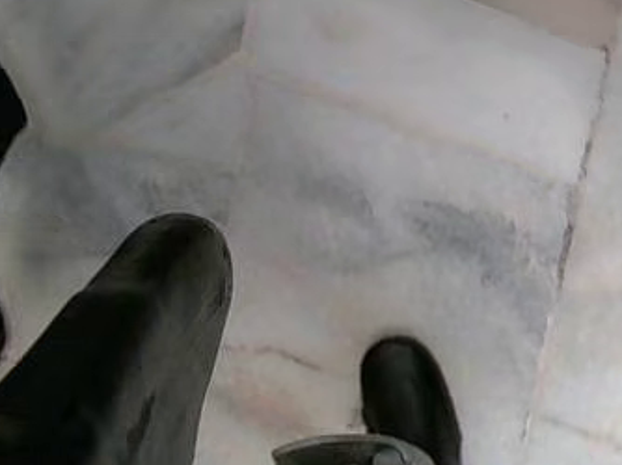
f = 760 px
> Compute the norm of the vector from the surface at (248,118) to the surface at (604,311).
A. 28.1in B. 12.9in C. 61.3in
B
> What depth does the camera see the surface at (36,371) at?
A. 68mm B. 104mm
A
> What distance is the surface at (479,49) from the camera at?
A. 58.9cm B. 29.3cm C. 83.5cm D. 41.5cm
A
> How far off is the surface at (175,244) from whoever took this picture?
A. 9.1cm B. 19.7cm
A
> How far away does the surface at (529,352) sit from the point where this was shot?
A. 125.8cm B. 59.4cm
B
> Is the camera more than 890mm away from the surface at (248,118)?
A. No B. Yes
A
